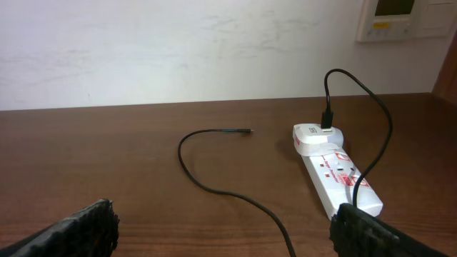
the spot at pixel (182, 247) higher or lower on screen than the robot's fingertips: lower
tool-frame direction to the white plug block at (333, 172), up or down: down
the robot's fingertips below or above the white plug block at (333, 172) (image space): below
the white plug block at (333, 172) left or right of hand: right
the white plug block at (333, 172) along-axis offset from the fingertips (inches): 8
